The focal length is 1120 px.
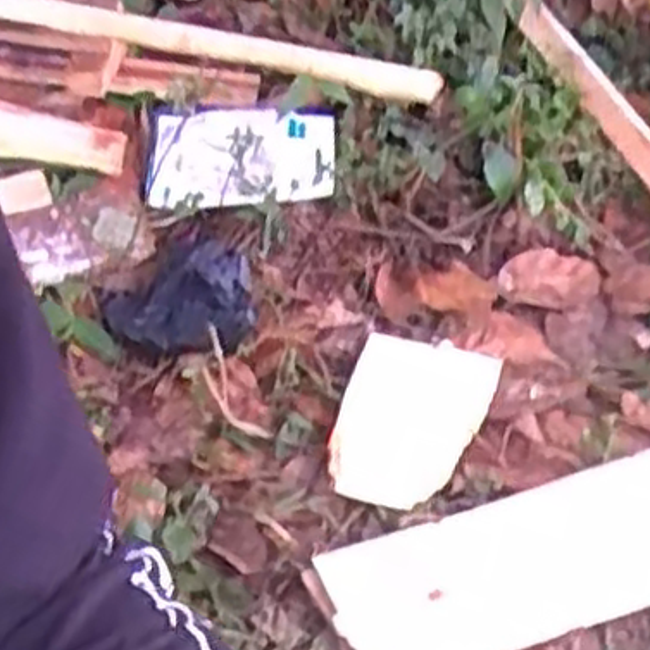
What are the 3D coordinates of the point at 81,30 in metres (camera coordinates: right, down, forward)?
(-0.233, -0.283, 1.064)

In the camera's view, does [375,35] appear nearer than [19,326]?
No

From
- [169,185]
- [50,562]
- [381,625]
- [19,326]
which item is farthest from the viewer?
[169,185]

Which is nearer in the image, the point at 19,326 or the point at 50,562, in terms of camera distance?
the point at 19,326

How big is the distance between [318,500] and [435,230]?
1.257ft

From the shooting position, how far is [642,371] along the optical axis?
996 mm

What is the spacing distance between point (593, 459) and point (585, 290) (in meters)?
0.241

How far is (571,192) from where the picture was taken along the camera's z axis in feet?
3.763

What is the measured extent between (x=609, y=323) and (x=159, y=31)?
1.648ft

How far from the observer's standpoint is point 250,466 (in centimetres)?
92.8

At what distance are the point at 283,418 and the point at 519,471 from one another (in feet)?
0.672

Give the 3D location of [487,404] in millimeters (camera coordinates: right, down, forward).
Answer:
(147, 72, 1018)

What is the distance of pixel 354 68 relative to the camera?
0.937 metres

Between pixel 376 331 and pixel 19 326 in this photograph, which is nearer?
pixel 19 326

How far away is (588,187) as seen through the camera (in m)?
1.180

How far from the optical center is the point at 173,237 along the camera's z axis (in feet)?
3.703

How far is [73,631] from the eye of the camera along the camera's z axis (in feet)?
1.246

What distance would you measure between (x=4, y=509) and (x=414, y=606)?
0.488 metres

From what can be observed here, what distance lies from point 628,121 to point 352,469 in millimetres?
482

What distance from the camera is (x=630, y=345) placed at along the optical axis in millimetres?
1041

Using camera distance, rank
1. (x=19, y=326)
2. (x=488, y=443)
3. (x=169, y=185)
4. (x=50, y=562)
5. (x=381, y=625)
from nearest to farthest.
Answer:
(x=19, y=326) → (x=50, y=562) → (x=381, y=625) → (x=488, y=443) → (x=169, y=185)

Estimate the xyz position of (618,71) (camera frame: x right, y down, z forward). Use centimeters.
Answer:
(33.5, -29.0, 128.5)

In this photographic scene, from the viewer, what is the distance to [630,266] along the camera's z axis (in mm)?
1108
